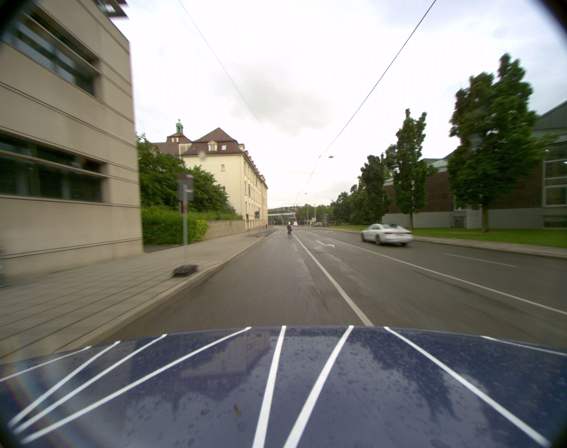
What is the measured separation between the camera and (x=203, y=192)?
2669 cm

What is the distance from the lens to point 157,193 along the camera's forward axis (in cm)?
1853

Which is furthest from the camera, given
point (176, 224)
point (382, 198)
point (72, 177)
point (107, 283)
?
point (382, 198)

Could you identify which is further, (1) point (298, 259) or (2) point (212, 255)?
(2) point (212, 255)

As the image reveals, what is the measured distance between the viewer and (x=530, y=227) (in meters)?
20.4

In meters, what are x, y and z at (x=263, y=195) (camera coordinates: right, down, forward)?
(-7.89, -11.93, 76.29)

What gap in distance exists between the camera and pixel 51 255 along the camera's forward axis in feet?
20.8

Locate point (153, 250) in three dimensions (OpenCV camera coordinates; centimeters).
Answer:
(-873, 163, 1330)

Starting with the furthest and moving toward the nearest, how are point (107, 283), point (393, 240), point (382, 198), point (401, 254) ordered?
point (382, 198)
point (393, 240)
point (401, 254)
point (107, 283)

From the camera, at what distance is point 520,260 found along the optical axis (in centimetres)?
868

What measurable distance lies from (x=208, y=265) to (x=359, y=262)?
6272mm

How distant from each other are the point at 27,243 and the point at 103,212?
2608 mm

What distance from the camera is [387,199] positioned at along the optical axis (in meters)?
36.5

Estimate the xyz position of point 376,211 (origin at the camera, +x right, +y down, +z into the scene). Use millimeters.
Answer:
(17258, -2828, 37574)

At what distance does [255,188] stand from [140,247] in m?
51.0

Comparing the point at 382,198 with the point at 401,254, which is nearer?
the point at 401,254

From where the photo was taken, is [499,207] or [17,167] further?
[499,207]

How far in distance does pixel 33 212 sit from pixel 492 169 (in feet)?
85.9

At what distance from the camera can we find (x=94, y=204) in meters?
8.35

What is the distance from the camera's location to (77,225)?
7117 millimetres

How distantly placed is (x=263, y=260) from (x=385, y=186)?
4210 cm

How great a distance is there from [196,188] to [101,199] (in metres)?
21.0

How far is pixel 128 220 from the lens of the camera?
9465 mm
